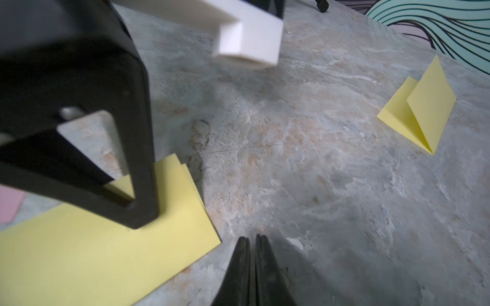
Operator: Should you shift left or right to be lined up with the paper at (92, 251)? Reply in plain English.
Robot: Left, judging by the image.
Operator: What's the camera's distance to the paper at (92, 251)? Reply in plain English.
Robot: I'd estimate 92 millimeters.
